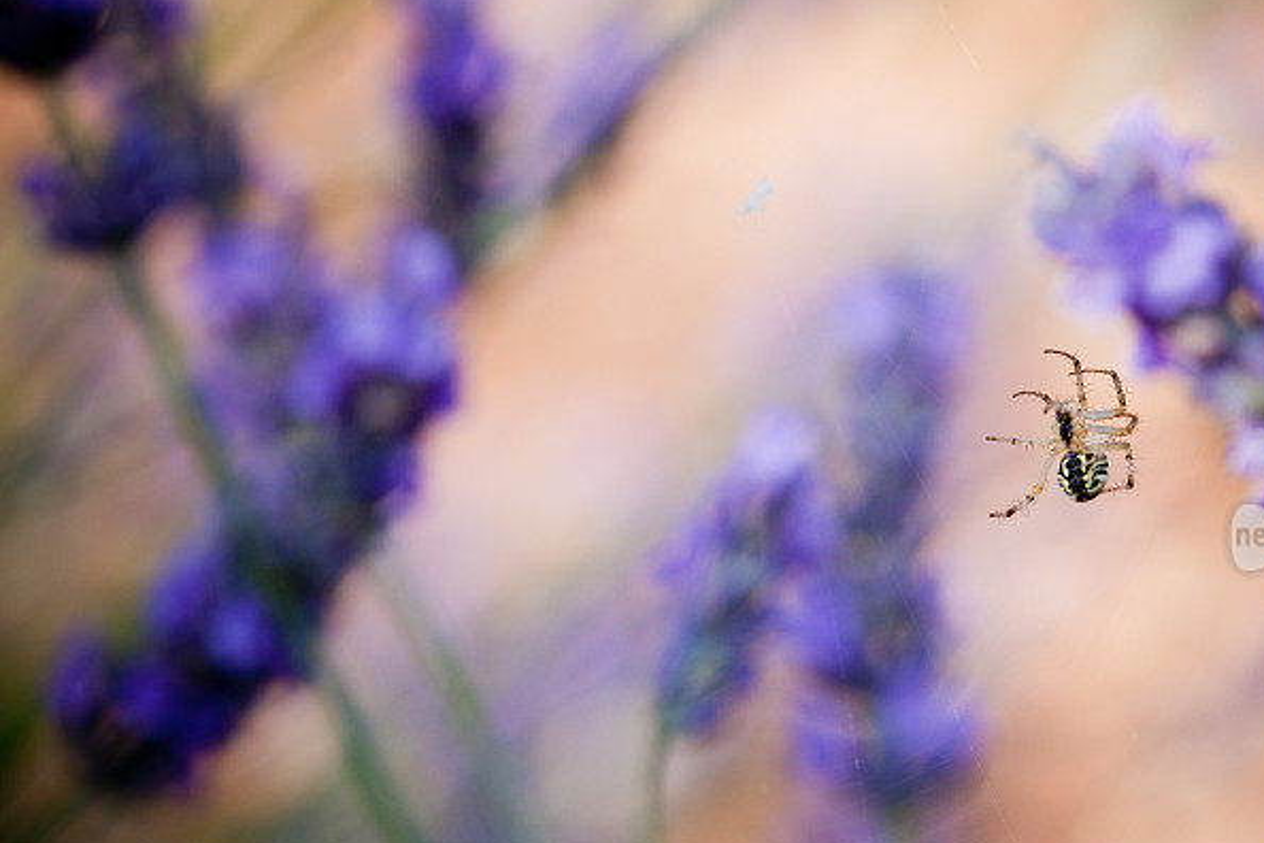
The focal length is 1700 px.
the spider at pixel x=1079, y=441 vs the surface at x=1, y=499 closest:
the spider at pixel x=1079, y=441
real distance the lavender flower spike at pixel x=739, y=571 to the purple flower at pixel x=294, y=507:
2 inches
the flower cluster at pixel x=892, y=643 or the surface at x=530, y=120 nearer camera:
the flower cluster at pixel x=892, y=643
distance from the surface at x=709, y=669 to the spider at pixel x=1079, y=441:
2 inches
est. distance the flower cluster at pixel x=892, y=643 to the surface at x=298, y=629:
2 inches
the surface at x=709, y=669 depth estimate:
6 inches
distance camera to the lavender flower spike at pixel x=739, y=571:
6 inches
